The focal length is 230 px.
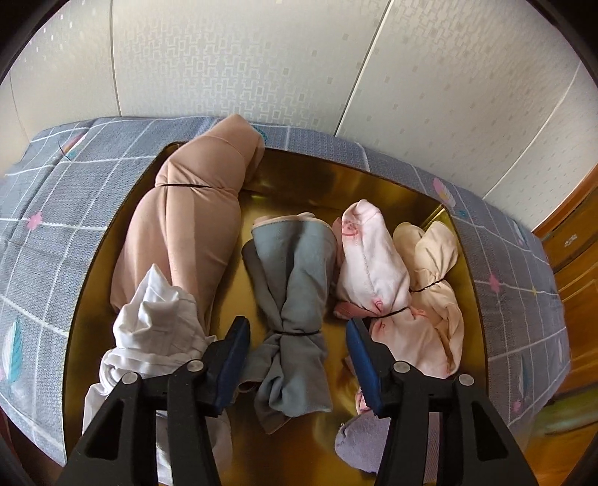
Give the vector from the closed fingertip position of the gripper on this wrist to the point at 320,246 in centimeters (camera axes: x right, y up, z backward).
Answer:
(1.4, 4.1, -0.2)

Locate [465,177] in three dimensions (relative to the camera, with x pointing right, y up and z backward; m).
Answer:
(0.290, 0.139, -0.297)

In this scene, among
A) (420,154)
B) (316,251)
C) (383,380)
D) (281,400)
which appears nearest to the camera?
(383,380)

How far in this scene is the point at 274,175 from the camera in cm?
18.6

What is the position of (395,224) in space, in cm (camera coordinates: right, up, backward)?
(10.1, 3.5, -21.8)

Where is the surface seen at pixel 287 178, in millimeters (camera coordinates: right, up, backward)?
(-8, 68, -188)

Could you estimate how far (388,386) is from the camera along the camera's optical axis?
2.62 inches

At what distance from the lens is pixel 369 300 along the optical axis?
13.7cm

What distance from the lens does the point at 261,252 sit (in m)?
0.132

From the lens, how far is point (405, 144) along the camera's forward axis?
0.883 feet

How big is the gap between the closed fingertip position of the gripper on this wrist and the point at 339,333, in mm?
45

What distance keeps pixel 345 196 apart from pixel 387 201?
4.2 centimetres

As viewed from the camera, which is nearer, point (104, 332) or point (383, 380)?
point (383, 380)

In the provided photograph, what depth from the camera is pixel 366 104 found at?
0.742ft

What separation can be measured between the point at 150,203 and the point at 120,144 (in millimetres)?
223

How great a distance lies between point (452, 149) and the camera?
0.257 meters

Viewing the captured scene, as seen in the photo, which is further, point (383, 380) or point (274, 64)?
point (274, 64)

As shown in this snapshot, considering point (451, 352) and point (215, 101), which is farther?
point (215, 101)

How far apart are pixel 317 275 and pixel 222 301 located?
6.7 cm

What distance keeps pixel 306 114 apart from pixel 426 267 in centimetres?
22.4

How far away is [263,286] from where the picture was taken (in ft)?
0.423

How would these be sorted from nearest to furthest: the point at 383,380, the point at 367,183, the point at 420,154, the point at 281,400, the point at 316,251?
the point at 383,380 → the point at 281,400 → the point at 316,251 → the point at 367,183 → the point at 420,154

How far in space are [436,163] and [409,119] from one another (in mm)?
94

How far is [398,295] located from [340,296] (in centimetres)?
3.8

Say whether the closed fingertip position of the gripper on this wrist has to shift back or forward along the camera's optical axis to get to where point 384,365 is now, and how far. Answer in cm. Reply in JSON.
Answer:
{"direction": "back", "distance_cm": 5.5}

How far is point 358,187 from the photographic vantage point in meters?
0.191

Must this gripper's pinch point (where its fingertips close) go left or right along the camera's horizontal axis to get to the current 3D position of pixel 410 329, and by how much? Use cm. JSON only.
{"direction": "right", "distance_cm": 7.0}
